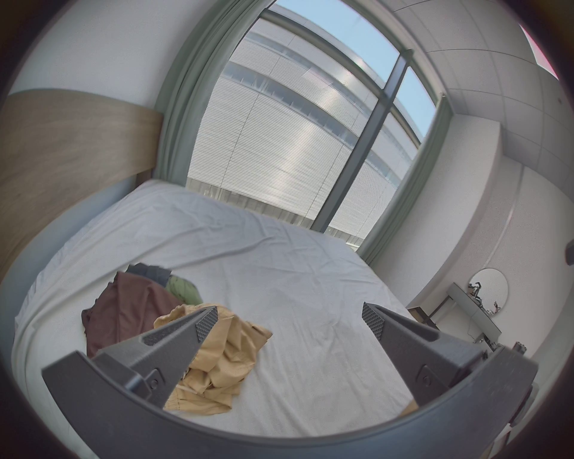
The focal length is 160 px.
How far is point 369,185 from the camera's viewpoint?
1562 millimetres

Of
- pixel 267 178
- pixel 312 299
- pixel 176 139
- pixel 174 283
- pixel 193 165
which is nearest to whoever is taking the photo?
pixel 174 283

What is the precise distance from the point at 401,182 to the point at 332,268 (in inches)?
59.36

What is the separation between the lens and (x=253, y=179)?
126.3 centimetres

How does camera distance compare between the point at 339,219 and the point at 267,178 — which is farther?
the point at 339,219

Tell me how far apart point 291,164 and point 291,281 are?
1.024 meters

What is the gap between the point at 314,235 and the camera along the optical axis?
142.6cm

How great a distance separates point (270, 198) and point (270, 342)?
3.862ft

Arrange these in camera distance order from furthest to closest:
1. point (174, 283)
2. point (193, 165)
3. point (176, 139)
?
1. point (193, 165)
2. point (176, 139)
3. point (174, 283)

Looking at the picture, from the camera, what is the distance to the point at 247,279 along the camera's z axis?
1.924 ft

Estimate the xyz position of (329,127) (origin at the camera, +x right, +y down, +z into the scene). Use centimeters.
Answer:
(39.8, -94.4, 123.7)

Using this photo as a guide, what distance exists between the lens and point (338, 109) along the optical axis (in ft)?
3.831

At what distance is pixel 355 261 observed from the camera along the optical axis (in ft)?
4.418

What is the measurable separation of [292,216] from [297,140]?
2.389 feet

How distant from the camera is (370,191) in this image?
63.19 inches

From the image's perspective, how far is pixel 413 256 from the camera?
1598mm

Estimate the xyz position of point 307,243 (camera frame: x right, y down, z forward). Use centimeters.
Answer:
(16.5, 9.9, 119.8)

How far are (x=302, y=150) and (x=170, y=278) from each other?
132.8cm

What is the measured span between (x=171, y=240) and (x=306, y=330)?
62.8 centimetres

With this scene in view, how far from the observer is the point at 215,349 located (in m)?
0.225

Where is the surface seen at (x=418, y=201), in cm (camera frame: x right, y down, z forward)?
(179.2, -39.4, 167.9)

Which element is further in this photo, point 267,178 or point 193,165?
point 267,178

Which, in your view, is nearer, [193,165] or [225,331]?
[225,331]
